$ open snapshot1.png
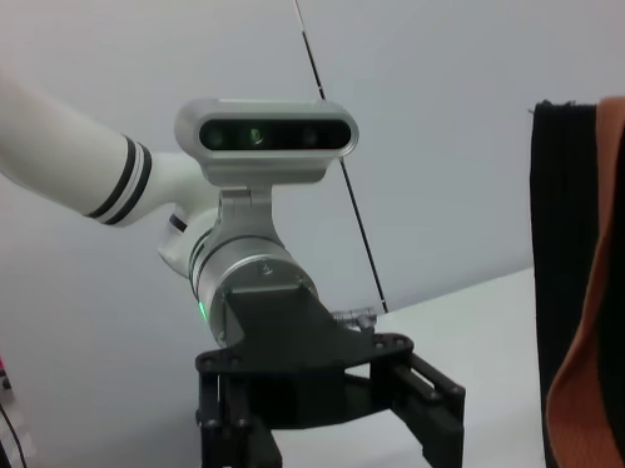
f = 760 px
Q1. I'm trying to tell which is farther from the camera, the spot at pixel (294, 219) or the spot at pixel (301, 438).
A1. the spot at pixel (294, 219)

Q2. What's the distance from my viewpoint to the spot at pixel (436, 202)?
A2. 82 cm

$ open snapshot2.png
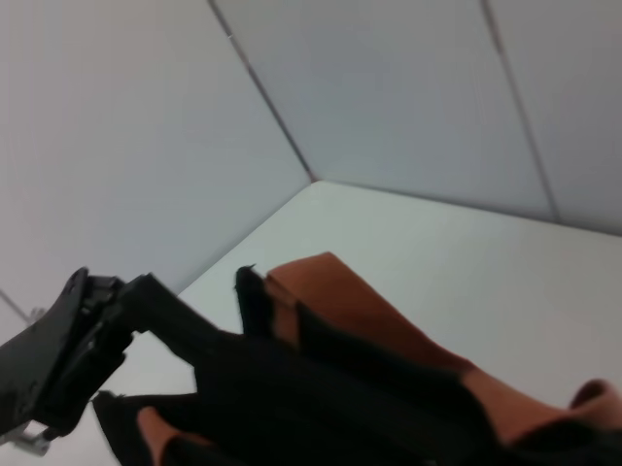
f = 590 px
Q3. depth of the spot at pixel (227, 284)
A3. 73 cm

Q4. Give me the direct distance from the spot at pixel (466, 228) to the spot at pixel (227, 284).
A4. 31 cm

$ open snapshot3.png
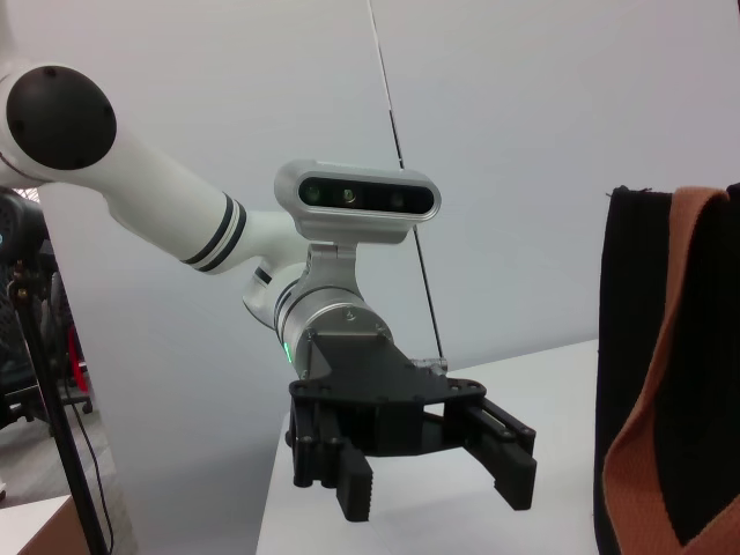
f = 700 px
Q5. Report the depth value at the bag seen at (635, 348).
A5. 32 cm

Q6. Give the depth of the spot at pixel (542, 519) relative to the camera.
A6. 48 cm

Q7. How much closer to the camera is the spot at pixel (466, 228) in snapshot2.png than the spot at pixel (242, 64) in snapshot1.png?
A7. 20 cm

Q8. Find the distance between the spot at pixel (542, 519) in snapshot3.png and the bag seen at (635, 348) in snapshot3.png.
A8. 20 cm

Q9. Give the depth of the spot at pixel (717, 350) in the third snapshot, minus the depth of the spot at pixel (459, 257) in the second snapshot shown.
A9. -27 cm

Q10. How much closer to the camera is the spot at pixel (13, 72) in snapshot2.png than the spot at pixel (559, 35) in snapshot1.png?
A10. 15 cm

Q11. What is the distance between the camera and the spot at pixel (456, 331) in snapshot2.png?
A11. 48 cm

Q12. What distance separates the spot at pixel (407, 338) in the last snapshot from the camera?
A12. 83 cm

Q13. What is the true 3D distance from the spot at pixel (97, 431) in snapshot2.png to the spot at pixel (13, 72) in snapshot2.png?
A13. 40 cm

